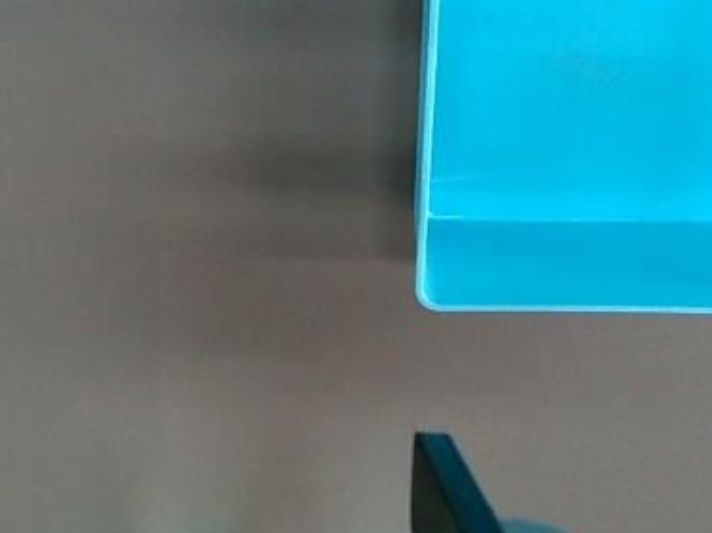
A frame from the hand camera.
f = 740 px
<question>Quick sanity check: is the blue box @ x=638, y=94 closer than 90 centimeters to the end effector tips? (yes/no)</question>
<answer>yes</answer>
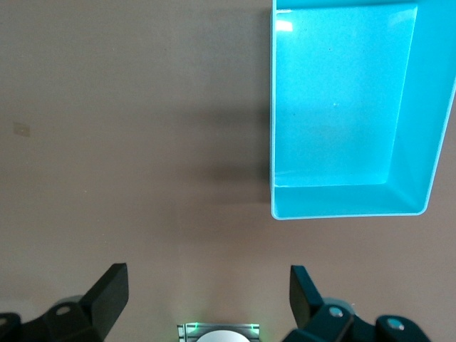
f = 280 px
<question>Quick sanity check: is the blue box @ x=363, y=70 closer than 17 centimeters to the end effector tips? (yes/no)</question>
<answer>no</answer>
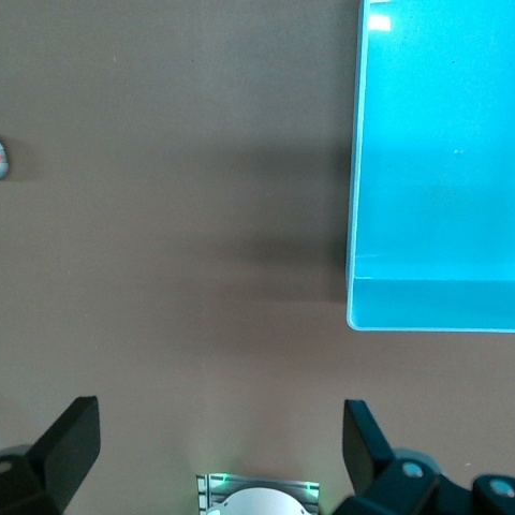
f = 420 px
<question>Quick sanity check: is the blue box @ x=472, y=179 closer than 20 centimeters to the end effector tips? (yes/no)</question>
<answer>no</answer>
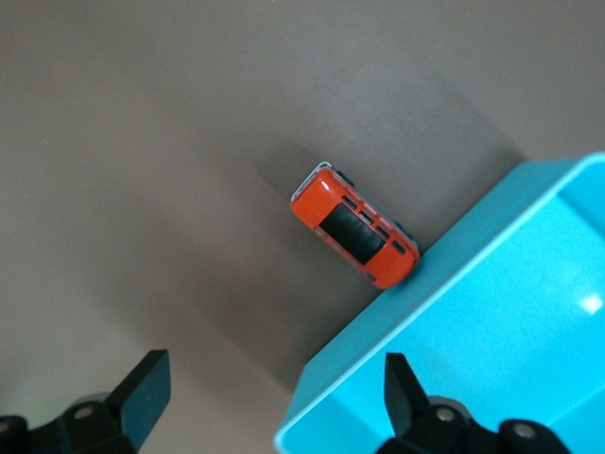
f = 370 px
<question>Quick sanity check: is the blue box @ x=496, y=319 closer than 40 centimeters to the end effector tips? (yes/no)</question>
<answer>yes</answer>
